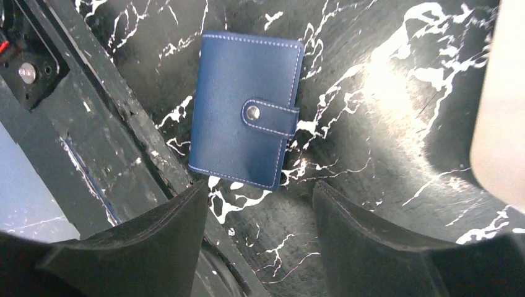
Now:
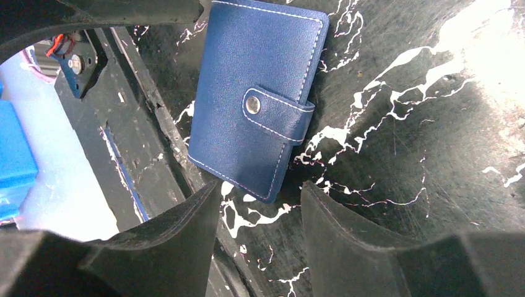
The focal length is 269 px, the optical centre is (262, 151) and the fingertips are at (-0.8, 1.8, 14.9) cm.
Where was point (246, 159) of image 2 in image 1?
[248, 157]
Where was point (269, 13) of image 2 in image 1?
[257, 44]
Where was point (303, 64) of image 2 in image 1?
[289, 78]
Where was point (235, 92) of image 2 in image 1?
[234, 104]
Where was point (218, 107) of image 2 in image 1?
[219, 117]
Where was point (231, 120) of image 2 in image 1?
[233, 127]
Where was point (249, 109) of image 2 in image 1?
[249, 116]
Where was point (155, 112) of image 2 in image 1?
[128, 119]
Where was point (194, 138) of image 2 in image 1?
[196, 145]
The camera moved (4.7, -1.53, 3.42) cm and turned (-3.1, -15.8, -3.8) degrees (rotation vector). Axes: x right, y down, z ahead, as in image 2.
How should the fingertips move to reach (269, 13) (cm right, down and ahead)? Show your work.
In image 1: (257, 44)
Lens distortion: small
Corrected for the turn = (257, 44) rotated by (3.1, 15.8, 3.8) degrees = (342, 25)
Shift in x = 342 − 269 = 73 px
Pixels from centre = 342 − 262 = 80 px
Depth = (focal length × move right − pixels from centre × move ahead) ÷ shift = (269 × 4.7 − 80 × 3.42) ÷ 73 = (1264.3 − 273.6) ÷ 73 = 990.7 ÷ 73 = 13.6 cm
Right of the camera = (x − centre x) × depth ÷ focal length = (269 − 262) × 13.6 ÷ 269 = 0.4 cm
Down from the camera = (y − centre y) × depth ÷ focal length = (13 − 151) × 13.6 ÷ 269 = -7.0 cm
From the fingertips = (right, down, depth) − fingertips = (0.4, -7.0, 13.6) − (-0.8, 1.8, 14.9) = (1.2, -8.8, -1.3) cm
Between the fingers? no
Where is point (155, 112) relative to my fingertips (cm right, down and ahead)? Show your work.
In image 1: (128, 119)
Lens distortion: small
Corrected for the turn = (128, 119) rotated by (3.1, 15.8, 3.8) degrees = (213, 102)
Shift in x = 213 − 155 = 58 px
Pixels from centre = 213 − 262 = -49 px
Depth = (focal length × move right − pixels from centre × move ahead) ÷ shift = (269 × 4.7 − (-49) × 3.42) ÷ 58 = (1264.3 − (-167.58)) ÷ 58 = 1431.88 ÷ 58 = 24.7 cm
Right of the camera ≈ -10.0 cm
Down from the camera ≈ -3.6 cm
From the fingertips = (right, down, depth) − fingertips = (-10.0, -3.6, 24.7) − (-0.8, 1.8, 14.9) = (-9.2, -5.4, 9.8) cm
Between the fingers? no
